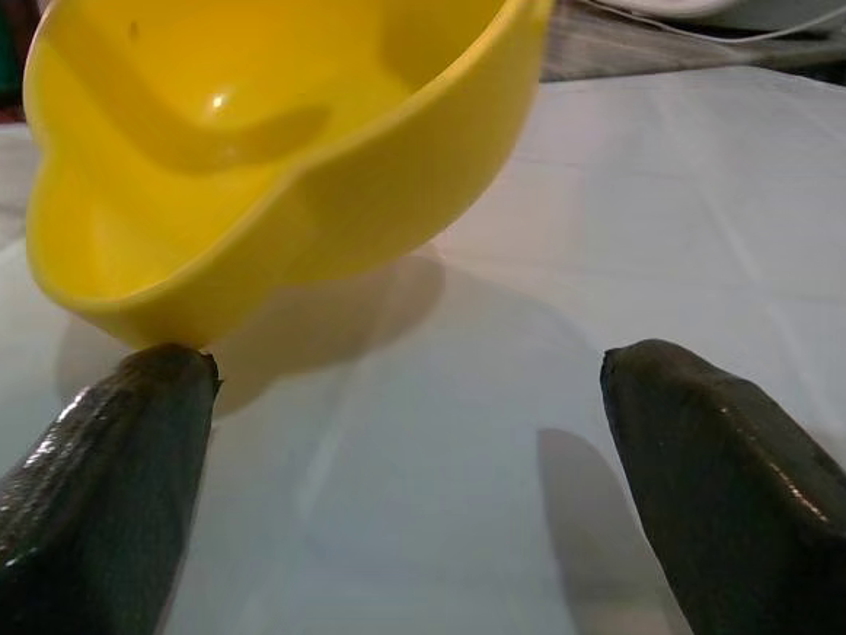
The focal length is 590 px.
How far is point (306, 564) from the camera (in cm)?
9.5
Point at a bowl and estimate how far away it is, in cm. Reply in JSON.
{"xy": [268, 130], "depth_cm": 16.5}
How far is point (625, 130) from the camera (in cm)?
32.1
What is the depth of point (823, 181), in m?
0.274
